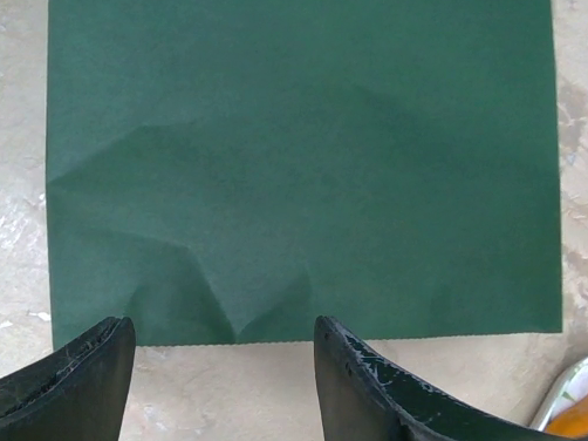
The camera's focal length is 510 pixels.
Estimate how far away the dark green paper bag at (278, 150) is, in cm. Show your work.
Physical span: about 23.3 cm
Edges: (47, 150), (556, 150)
Span in pixels = 556 - 47 = 509 px
Depth = focal length * physical span / span in pixels = 510 * 23.3 / 509 = 23.3 cm
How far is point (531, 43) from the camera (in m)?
0.245
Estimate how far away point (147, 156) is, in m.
0.201
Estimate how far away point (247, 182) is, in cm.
20.7
